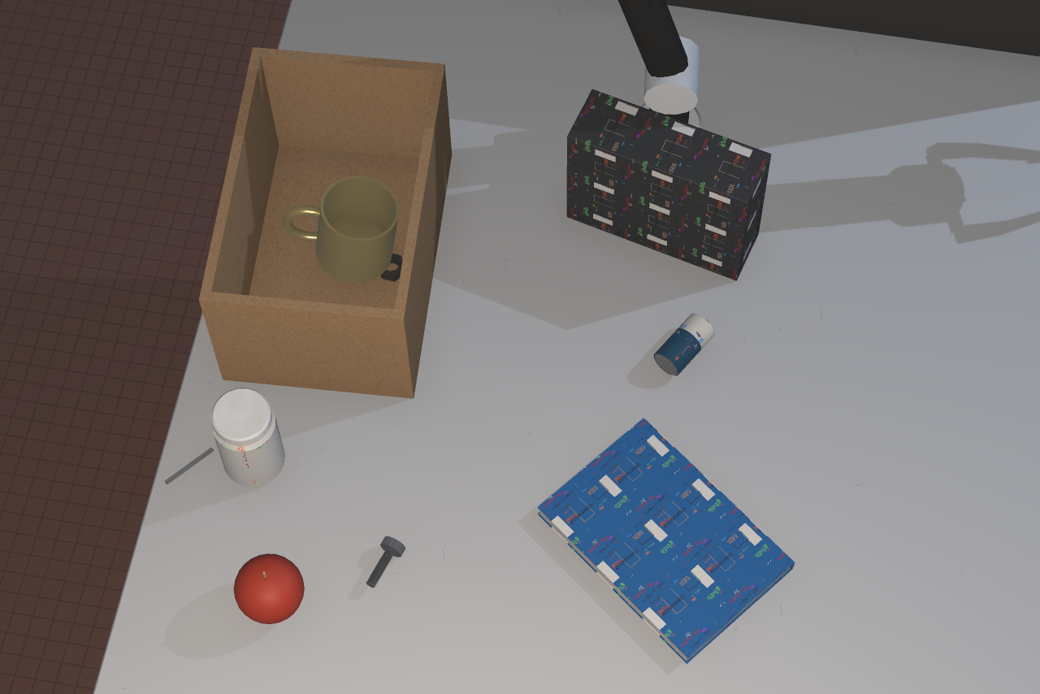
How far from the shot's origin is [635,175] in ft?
7.248

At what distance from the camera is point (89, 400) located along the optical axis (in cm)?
314.4

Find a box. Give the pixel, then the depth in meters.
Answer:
(665, 184), 2.198 meters

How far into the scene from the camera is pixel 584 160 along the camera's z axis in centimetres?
222.7

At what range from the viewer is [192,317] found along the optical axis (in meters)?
3.206

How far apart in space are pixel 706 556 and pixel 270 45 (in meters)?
1.573

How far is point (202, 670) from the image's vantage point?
210.7 centimetres

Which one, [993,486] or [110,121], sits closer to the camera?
[993,486]

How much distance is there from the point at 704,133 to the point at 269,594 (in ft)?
2.076

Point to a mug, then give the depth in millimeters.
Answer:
(352, 228), 2308 millimeters

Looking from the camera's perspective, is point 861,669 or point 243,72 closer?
point 861,669

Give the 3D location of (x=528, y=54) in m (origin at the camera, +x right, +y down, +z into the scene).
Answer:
(0.010, -0.327, 2.441)

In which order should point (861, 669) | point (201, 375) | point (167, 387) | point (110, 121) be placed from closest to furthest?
1. point (861, 669)
2. point (201, 375)
3. point (167, 387)
4. point (110, 121)

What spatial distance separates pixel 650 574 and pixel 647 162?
41.1 cm

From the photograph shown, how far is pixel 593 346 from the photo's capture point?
2267mm

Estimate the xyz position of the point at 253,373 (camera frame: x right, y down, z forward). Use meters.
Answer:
(-0.273, 0.027, 2.233)

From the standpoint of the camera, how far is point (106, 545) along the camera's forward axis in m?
3.037

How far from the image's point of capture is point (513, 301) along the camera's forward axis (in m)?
2.293

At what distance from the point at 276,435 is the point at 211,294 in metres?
0.154
